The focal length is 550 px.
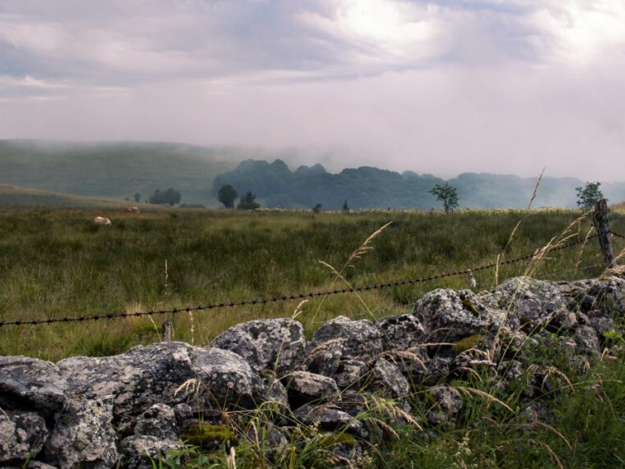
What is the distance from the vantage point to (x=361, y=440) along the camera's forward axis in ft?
10.5

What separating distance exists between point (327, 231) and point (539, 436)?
44.6ft

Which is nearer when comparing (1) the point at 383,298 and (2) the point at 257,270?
(1) the point at 383,298

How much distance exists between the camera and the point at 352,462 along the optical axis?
117 inches

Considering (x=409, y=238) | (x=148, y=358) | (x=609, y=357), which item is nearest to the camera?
(x=148, y=358)

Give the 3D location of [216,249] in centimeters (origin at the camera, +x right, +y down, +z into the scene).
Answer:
(-213, 35, 1217)

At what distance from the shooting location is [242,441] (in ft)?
9.41

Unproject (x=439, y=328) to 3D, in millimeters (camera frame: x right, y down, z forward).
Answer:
(993, 733, 4228)

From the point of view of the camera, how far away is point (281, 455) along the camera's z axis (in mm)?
2798

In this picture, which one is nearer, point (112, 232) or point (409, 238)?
point (409, 238)

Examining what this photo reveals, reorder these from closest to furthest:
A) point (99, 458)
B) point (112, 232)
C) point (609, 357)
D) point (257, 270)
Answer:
1. point (99, 458)
2. point (609, 357)
3. point (257, 270)
4. point (112, 232)

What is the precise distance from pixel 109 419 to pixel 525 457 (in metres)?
2.41

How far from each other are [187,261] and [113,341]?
17.5 feet

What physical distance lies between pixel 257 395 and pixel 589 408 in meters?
2.30

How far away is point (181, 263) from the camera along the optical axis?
10267mm

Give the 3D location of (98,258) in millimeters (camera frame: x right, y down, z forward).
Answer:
(-4160, 479, 10732)

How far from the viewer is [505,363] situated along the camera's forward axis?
13.4 feet

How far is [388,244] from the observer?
40.9 feet

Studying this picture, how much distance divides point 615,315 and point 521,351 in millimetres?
1707

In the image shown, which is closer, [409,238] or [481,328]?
[481,328]

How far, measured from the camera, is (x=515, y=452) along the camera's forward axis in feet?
10.9

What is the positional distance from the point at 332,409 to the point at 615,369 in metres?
2.35

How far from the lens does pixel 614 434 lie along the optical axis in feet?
11.5
